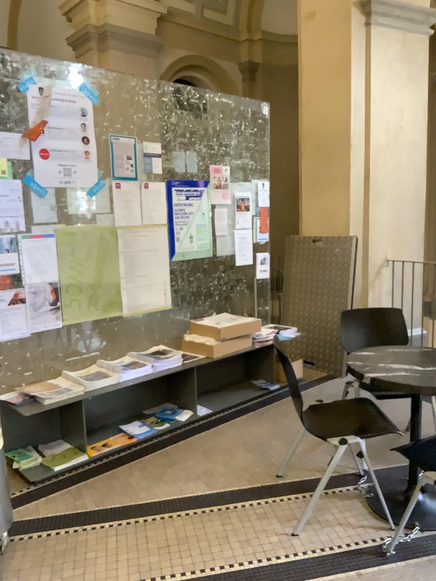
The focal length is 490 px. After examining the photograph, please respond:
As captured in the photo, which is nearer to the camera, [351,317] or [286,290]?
[351,317]

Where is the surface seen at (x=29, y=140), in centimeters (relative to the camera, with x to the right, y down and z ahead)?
(-110, -86, 283)

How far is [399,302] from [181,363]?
2412 millimetres

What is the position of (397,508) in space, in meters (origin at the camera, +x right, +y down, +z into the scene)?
(0.83, 1.02, 2.26)

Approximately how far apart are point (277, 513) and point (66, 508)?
3.42ft

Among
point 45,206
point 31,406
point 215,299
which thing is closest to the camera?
point 31,406

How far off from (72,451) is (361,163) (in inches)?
130

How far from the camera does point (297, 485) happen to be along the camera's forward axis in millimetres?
2561

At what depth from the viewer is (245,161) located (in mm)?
4074

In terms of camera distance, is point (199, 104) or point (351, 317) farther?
point (199, 104)

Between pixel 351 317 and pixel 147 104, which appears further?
pixel 147 104

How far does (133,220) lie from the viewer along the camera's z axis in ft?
11.0

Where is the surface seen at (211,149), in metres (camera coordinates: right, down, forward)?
(-0.06, -1.09, 3.82)

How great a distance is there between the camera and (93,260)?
126 inches

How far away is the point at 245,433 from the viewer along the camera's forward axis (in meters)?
3.21

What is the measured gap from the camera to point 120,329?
3.41 metres

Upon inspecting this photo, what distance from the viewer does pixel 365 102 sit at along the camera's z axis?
427 centimetres

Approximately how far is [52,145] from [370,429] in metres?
2.37

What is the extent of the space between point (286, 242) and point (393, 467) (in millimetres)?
2685

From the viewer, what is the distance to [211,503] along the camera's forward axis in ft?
7.93

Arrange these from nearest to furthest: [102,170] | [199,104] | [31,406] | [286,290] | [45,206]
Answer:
[31,406] → [45,206] → [102,170] → [199,104] → [286,290]

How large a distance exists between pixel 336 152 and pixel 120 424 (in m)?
2.93

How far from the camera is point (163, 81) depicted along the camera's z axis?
138 inches
